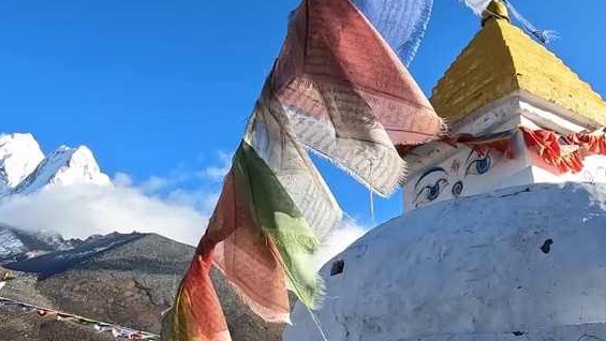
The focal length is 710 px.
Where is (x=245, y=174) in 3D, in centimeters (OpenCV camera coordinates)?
(-21, 2, 268)

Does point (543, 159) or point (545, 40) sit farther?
point (543, 159)

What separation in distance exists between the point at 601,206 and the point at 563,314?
47.4 inches

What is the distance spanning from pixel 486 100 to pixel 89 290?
38649 mm

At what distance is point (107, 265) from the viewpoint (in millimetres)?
50803

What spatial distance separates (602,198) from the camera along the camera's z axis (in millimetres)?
6410

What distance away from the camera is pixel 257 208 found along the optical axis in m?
2.62

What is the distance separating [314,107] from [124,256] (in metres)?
53.3

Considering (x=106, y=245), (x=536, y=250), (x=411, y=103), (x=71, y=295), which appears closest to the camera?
(x=411, y=103)

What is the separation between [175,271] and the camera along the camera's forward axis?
162 feet

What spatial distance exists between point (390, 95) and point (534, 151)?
21.6ft

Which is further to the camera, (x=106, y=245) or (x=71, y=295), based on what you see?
(x=106, y=245)

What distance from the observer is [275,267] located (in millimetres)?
2647

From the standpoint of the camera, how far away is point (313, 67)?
8.31ft

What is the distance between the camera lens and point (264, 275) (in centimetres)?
266

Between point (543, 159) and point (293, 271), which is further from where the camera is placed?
point (543, 159)

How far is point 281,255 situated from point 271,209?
0.17 meters

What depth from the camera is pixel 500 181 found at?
28.1 ft

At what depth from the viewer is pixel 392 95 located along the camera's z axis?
2405mm

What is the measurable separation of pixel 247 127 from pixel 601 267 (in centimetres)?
426

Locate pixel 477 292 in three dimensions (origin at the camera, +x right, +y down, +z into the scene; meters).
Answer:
(1.57, 1.09, 6.12)

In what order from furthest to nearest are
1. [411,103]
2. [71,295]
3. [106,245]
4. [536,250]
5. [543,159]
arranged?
[106,245] → [71,295] → [543,159] → [536,250] → [411,103]

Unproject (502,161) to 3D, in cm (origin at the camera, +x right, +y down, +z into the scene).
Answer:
(249, -12, 861)
